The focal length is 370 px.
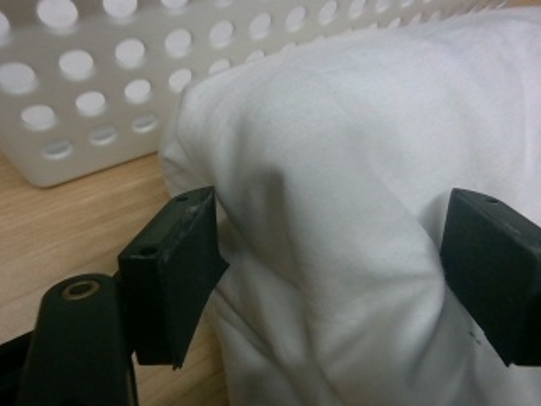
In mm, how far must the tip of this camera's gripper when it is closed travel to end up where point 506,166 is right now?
62

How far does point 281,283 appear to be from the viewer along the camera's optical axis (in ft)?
0.302

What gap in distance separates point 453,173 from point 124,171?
124mm

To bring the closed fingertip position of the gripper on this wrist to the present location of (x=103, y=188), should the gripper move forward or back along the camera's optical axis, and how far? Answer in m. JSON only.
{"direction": "forward", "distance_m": 0.037}

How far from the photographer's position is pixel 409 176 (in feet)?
0.313

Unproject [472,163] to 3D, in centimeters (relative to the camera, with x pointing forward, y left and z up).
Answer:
(10.7, -6.1, 1.2)

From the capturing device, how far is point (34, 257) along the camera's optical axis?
0.435 ft

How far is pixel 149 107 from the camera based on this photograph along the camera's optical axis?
13.4 cm

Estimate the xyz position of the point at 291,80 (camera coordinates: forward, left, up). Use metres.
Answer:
(0.097, -0.006, 0.033)

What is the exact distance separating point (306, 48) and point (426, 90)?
46 millimetres

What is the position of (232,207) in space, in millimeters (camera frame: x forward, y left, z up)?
(97, 10, -1)

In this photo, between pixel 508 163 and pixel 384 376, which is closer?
pixel 384 376

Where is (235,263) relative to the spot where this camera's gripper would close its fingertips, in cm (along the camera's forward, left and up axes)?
(-1.3, 2.7, -0.9)

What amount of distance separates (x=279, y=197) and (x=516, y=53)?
110 millimetres

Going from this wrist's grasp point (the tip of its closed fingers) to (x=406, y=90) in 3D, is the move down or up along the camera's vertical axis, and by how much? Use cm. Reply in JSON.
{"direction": "up", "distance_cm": 3.9}

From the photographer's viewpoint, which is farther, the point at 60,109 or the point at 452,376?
the point at 60,109

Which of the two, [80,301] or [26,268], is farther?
[26,268]

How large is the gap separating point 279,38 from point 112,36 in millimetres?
60

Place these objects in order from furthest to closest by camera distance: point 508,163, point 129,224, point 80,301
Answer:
point 129,224 > point 508,163 > point 80,301

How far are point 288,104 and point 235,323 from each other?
59 mm

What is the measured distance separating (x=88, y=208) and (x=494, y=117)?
147 mm

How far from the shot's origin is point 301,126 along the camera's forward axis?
88 millimetres

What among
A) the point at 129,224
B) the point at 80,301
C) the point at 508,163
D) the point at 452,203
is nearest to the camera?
the point at 80,301

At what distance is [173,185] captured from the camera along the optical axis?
12.6 cm

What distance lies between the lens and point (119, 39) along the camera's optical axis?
0.106 metres

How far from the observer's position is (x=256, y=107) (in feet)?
0.306

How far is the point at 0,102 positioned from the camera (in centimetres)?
10.5
